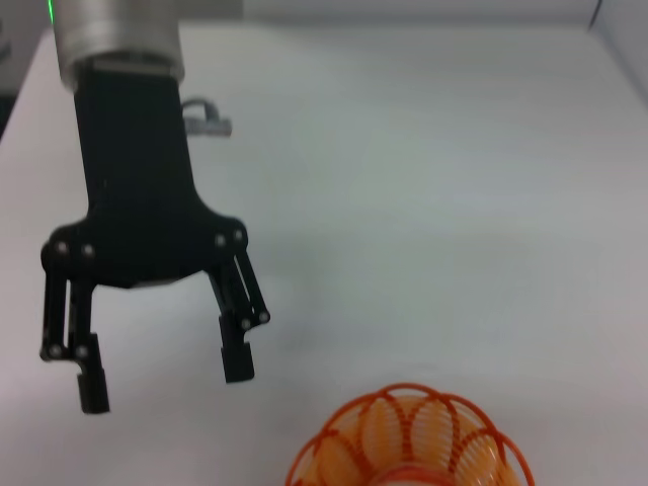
1. depth check: the spot at pixel (242,87) beyond the spot at pixel (29,462)? Answer yes or no.
Yes.
2. depth check: the spot at pixel (6,193) beyond the spot at pixel (475,131)? Answer yes or no.
No.
3. depth check: the spot at pixel (604,324) beyond the spot at pixel (150,157)? Answer yes or no.
Yes.
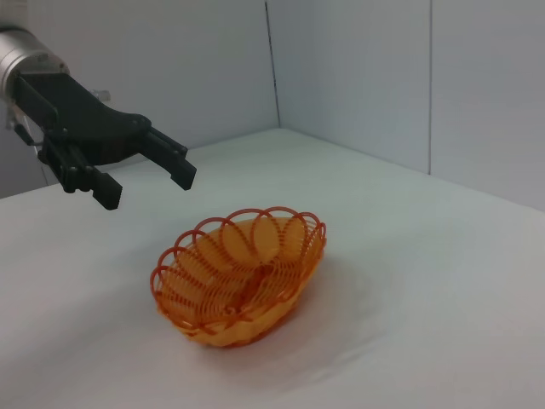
4. depth check: the spot at pixel (32,23) beyond the spot at pixel (7,311)? Answer yes or no.
Yes.
5. depth check: the spot at pixel (208,176) beyond the spot at pixel (263,101)? Answer yes or no.
No.
6. depth check: the spot at pixel (325,164) beyond the spot at pixel (177,296)? Answer yes or no.
Yes.
